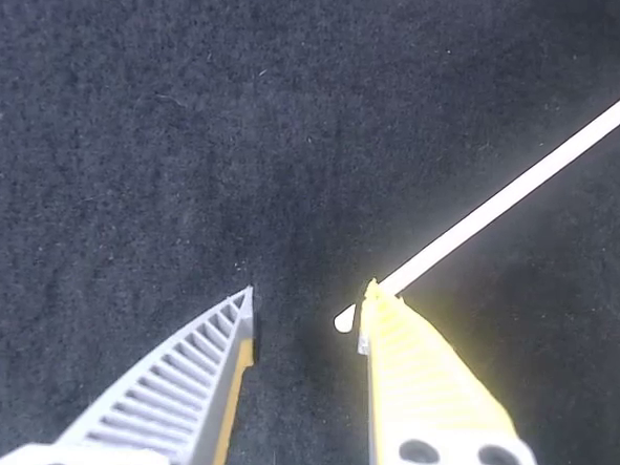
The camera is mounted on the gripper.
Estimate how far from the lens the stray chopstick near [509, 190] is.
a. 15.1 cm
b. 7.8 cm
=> a
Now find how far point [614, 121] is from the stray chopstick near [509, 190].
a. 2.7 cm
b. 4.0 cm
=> b
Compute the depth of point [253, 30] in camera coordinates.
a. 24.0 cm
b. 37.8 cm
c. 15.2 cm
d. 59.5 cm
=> c
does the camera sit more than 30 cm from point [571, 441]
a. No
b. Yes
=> a
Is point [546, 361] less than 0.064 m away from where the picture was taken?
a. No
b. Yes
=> a
